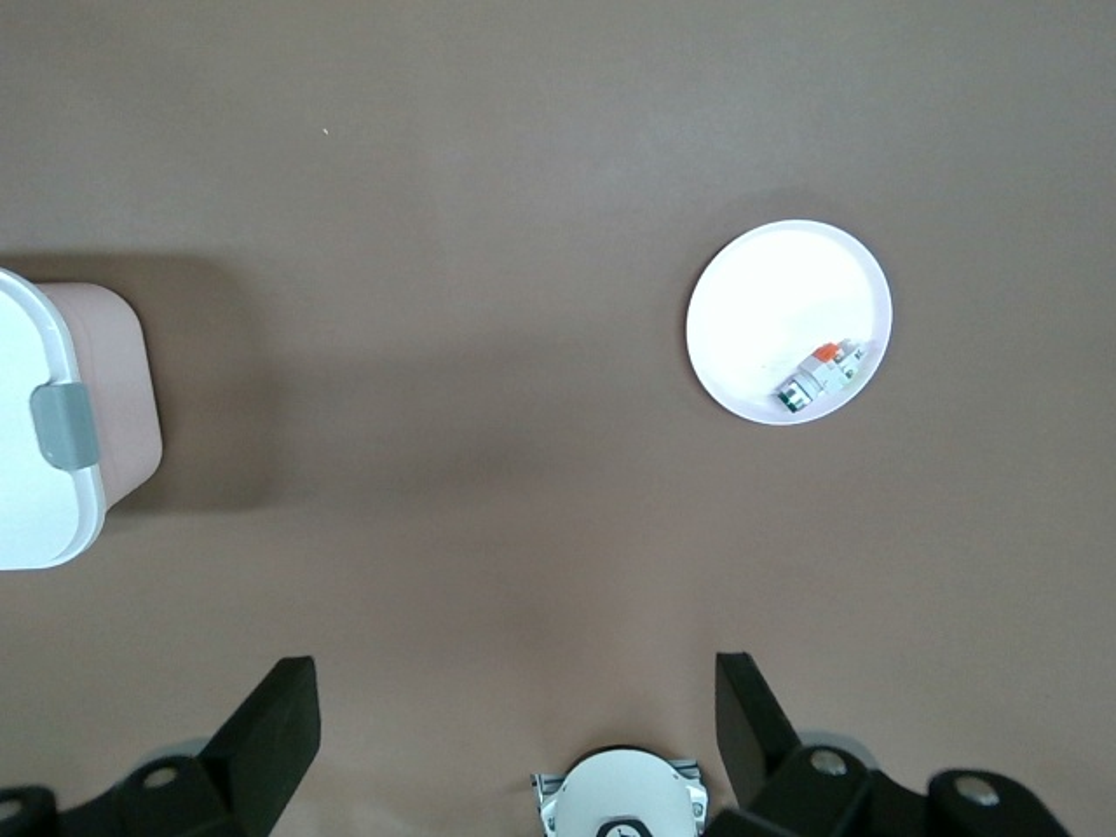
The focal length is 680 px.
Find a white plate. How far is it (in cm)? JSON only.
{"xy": [796, 286], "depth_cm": 61.2}
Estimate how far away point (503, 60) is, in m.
0.567
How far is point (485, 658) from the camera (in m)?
0.723
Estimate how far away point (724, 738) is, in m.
0.141
